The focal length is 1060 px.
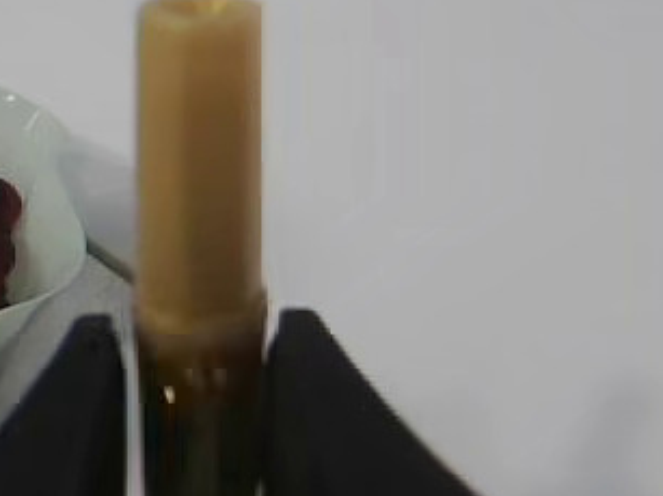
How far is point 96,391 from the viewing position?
0.10 meters

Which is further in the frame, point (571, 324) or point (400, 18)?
point (400, 18)

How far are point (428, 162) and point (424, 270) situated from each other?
0.190 ft

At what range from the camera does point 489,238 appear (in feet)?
1.26

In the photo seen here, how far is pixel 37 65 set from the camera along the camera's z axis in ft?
1.64

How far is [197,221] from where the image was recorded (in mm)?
99

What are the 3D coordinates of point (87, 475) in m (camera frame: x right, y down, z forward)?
(-0.021, 0.019, 0.092)

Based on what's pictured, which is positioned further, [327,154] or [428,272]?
[327,154]

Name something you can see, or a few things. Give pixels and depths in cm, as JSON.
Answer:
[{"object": "colored glue", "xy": [197, 290], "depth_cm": 10.1}]

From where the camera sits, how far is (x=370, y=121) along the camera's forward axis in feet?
1.44

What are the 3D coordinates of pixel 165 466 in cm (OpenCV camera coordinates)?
(-1.7, 2.2, 10.9)

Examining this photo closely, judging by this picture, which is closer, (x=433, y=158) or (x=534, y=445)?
(x=534, y=445)

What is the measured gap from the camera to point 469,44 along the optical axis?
47.1cm

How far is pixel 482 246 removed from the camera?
381 mm

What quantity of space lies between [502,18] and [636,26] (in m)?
0.06

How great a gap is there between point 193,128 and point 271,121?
1.161 ft

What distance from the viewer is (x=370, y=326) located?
0.36m

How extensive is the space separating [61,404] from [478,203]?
31.2 centimetres
